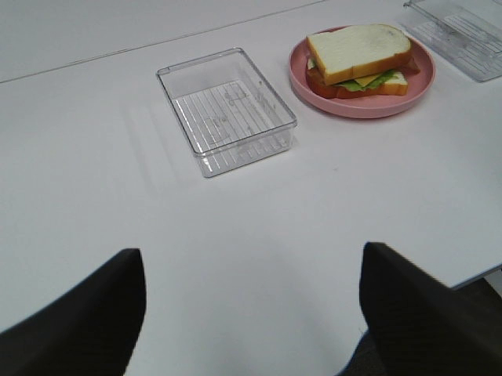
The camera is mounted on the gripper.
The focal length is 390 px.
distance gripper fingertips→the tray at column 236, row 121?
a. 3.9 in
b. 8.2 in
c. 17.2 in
c
